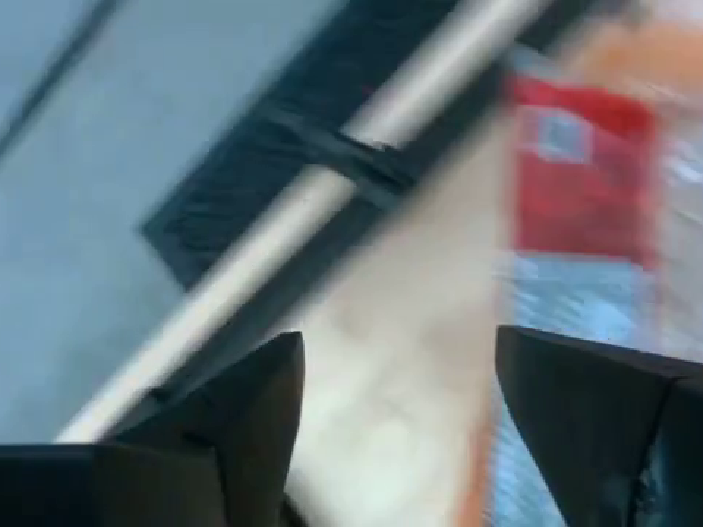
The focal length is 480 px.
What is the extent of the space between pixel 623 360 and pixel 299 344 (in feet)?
0.201

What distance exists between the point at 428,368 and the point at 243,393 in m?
0.166

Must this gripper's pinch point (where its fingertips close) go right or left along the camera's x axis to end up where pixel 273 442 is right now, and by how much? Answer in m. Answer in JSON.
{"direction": "left", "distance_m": 0.025}

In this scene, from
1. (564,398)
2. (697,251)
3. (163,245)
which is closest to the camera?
(564,398)

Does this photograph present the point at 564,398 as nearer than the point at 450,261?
Yes

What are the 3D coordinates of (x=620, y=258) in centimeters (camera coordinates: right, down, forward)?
(11.3, -0.2, 19.8)

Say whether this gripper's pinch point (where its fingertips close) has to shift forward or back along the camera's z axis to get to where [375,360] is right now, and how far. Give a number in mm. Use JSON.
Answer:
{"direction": "forward", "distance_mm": 130}

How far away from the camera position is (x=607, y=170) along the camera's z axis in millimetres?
207

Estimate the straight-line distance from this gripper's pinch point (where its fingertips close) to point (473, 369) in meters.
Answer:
0.125

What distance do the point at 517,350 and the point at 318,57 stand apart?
0.241 meters

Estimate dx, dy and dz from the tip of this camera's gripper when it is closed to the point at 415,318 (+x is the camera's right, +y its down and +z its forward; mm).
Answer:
(21, 7, 126)

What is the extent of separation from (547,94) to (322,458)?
0.211 meters

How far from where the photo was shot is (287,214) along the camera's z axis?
0.849 ft

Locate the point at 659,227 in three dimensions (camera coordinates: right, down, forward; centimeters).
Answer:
(12.9, -1.5, 19.6)

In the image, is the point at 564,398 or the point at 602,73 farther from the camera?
the point at 602,73

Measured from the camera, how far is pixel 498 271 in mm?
226

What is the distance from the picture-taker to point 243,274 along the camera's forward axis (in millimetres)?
266

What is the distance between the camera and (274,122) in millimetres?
283

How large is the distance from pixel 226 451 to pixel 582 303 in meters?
0.174

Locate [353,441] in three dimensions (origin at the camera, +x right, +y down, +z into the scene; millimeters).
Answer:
(1, 89, 236)

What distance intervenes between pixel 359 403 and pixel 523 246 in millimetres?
110

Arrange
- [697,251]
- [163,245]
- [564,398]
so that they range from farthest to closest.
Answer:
[163,245]
[697,251]
[564,398]

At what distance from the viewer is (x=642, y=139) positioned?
0.205 m

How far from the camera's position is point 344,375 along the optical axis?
243mm

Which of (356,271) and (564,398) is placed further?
(356,271)

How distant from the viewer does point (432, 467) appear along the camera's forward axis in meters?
0.221

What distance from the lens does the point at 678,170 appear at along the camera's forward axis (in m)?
0.199
